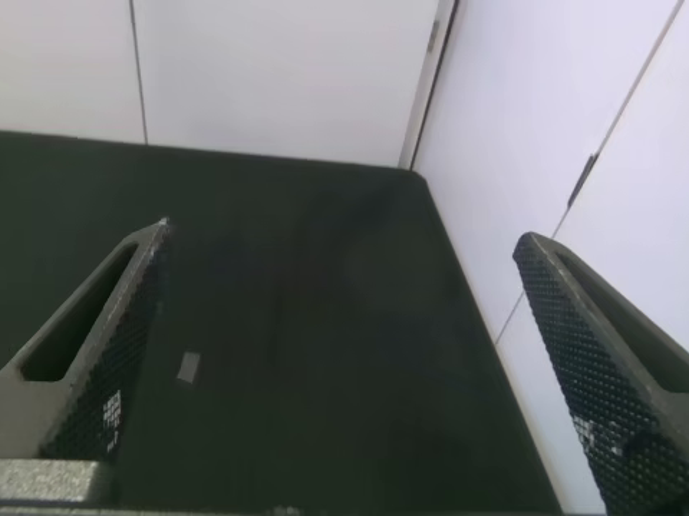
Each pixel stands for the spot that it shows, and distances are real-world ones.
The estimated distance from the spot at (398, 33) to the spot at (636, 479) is sixty-seven centimetres.
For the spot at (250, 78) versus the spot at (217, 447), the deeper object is the spot at (250, 78).
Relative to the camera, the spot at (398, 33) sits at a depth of sixty-five centimetres.
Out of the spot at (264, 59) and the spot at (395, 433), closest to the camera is the spot at (395, 433).
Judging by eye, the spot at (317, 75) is sixty-seven centimetres from the camera.
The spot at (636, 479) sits eight centimetres from the camera.
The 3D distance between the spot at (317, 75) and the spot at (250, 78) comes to ten centimetres.
